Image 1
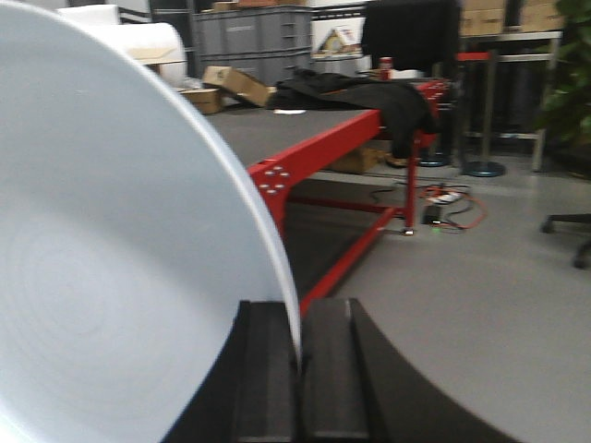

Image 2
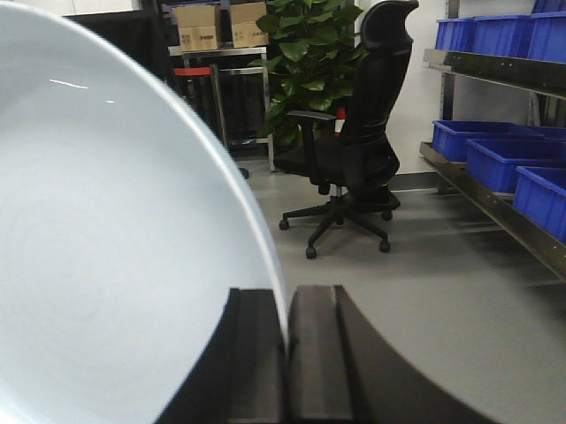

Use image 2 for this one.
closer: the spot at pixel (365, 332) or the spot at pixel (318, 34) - The spot at pixel (365, 332)
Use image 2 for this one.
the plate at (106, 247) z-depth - 0.17 meters
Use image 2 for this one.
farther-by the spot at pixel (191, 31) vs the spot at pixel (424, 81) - 0.44 meters
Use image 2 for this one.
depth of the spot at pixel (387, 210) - 2.52 meters
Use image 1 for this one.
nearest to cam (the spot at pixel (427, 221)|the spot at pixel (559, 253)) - The spot at pixel (559, 253)
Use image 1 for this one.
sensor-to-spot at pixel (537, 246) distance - 2.32 meters
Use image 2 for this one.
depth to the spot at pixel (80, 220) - 0.17 meters
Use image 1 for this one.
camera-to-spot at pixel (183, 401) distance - 0.15 meters
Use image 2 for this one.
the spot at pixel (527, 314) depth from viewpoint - 1.67 meters
